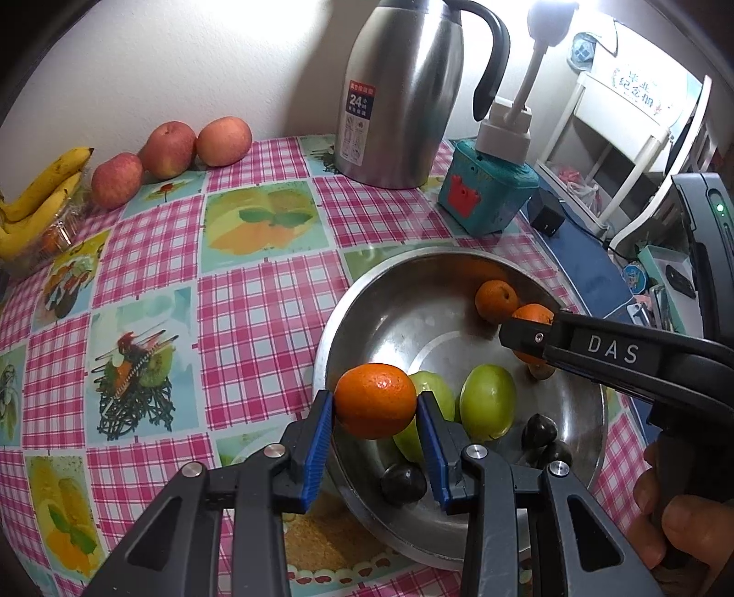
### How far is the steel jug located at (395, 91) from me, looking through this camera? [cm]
Roughly 20.3 centimetres from the viewpoint.

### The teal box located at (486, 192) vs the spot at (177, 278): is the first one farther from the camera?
yes

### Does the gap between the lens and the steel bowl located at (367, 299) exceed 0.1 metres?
yes

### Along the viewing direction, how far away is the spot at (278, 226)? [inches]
9.5 inches.

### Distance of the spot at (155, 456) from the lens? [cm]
I'd say 13.2 centimetres.

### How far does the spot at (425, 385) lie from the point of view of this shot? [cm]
15.3 centimetres from the camera.

